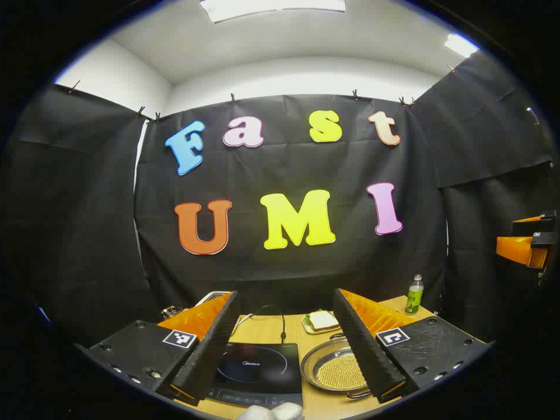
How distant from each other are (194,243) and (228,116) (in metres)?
0.835

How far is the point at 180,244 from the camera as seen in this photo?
0.850 m

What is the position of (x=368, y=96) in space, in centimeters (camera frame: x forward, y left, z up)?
(96.8, -60.5, 91.1)

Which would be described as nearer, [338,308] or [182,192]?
[338,308]

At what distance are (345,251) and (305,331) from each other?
0.458 m

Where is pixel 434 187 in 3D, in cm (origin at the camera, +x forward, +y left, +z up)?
(80.0, -89.5, 15.4)

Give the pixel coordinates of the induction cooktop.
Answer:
(259,373)

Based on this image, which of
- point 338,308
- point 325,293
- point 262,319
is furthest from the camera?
point 325,293

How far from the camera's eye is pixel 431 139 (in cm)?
77.7

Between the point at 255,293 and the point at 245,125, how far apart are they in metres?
1.017

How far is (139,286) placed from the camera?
706mm

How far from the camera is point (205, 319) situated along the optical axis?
9.3cm

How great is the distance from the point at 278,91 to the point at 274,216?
3.143 feet

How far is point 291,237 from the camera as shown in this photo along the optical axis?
87.0cm

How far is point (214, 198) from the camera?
90.0 centimetres

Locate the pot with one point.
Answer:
[336,368]

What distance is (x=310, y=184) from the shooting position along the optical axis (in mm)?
908

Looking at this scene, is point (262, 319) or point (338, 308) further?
point (262, 319)

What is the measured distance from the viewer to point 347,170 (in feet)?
2.966
